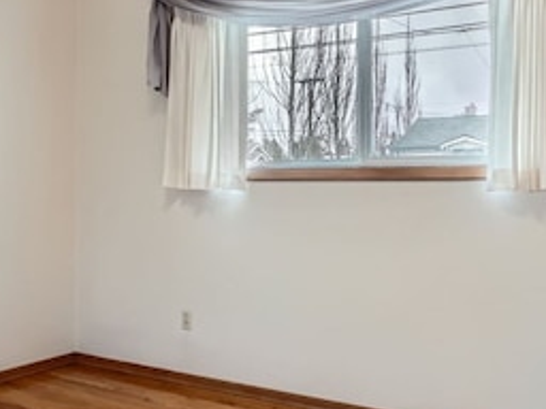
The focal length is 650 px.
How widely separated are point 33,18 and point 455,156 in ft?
8.51

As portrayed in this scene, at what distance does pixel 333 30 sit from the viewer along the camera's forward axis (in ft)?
10.4

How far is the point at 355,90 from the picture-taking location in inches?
124

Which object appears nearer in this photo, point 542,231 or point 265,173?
point 542,231

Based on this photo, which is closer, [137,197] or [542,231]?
[542,231]

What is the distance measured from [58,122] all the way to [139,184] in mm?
688

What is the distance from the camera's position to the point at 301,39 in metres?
3.27

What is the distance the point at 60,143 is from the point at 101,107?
0.34 m

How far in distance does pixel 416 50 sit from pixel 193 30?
1232 millimetres

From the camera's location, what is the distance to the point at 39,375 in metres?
3.83

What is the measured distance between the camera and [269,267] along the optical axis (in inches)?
132

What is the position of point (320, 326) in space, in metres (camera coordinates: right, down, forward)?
(0.23, 0.59, 3.21)

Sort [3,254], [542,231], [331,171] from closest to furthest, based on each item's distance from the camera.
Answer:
[542,231]
[331,171]
[3,254]

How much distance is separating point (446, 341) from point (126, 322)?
1.94 metres

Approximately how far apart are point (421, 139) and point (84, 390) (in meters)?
2.21

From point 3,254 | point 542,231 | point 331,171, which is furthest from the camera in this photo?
point 3,254

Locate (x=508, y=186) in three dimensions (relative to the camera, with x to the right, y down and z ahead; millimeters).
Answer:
(952, -77, 2632)

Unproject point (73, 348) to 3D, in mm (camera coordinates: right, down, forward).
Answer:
(-1258, 902, 4157)

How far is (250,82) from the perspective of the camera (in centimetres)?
344

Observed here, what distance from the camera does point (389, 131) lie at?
3.05 meters

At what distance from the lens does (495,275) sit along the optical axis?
2752 mm

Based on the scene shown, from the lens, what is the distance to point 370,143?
10.2ft

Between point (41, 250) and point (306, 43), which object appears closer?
point (306, 43)
